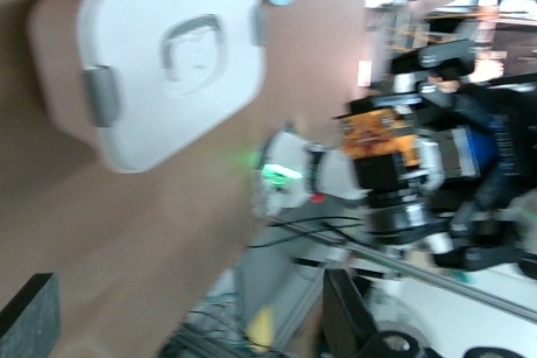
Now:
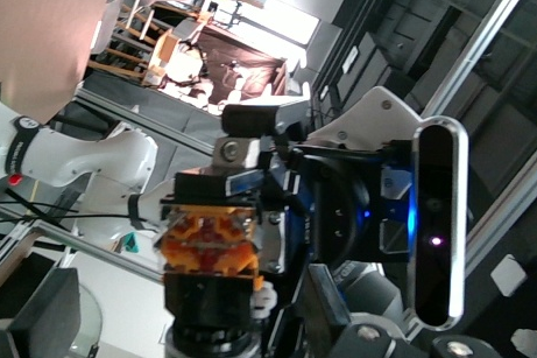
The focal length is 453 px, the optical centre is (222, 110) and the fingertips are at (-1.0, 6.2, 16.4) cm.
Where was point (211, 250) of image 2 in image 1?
[367, 141]
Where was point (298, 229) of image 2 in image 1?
[486, 144]
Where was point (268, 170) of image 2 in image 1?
[420, 94]
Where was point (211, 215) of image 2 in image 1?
[363, 119]
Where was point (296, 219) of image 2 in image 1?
[481, 137]
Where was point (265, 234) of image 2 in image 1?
[442, 146]
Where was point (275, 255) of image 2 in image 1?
[457, 164]
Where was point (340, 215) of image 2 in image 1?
[535, 130]
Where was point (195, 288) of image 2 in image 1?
[362, 166]
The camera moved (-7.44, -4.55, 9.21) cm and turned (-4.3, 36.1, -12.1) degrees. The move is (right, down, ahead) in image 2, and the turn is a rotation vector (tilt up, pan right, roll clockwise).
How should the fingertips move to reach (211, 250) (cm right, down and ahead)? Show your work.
Match in image 1: (367, 141)
Lens distortion: small
Corrected for the turn = (367, 141) rotated by (4.3, -36.1, 12.1) degrees = (68, 105)
Shift in y = 105 - 250 = -145 px
Pixels from centre = 105 - 110 = -5 px
Depth = (focal length × move down - pixels from centre × move ahead) / shift = (453 × (-4.55) - (-5) × 9.21) / (-145) = (-2061.15 - (-46.05)) / (-145) = -2015.1 / (-145) = 13.9 cm
Right of the camera = (x - centre x) × depth / focal length = (211 - 222) × 13.9 / 453 = -0.3 cm
Down from the camera = (y - centre y) × depth / focal length = (250 - 110) × 13.9 / 453 = 4.3 cm
From the fingertips = (right, down, depth) - fingertips = (-0.3, 4.3, 13.9) - (-1.0, 6.2, 16.4) = (0.7, -1.9, -2.5) cm
Would the fingertips close on that exact spot? no
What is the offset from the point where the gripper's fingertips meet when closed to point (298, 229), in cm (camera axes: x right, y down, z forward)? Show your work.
Match in image 1: (486, 144)
Lens distortion: small
Corrected for the turn = (486, 144) rotated by (4.3, -36.1, 12.1) degrees = (169, 126)
Shift in x = 169 - 298 = -129 px
Pixels from centre = 169 - 222 = -53 px
Depth = (focal length × move right - pixels from centre × move ahead) / shift = (453 × (-7.44) - (-53) × 9.21) / (-129) = (-3370.32 - (-488.13)) / (-129) = -2882.19 / (-129) = 22.3 cm
Right of the camera = (x - centre x) × depth / focal length = (298 - 222) × 22.3 / 453 = 3.7 cm
Down from the camera = (y - centre y) × depth / focal length = (229 - 110) × 22.3 / 453 = 5.9 cm
From the fingertips = (right, down, depth) - fingertips = (3.7, 5.9, 22.3) - (-1.0, 6.2, 16.4) = (4.7, -0.3, 5.9) cm
Would the fingertips close on that exact spot? no
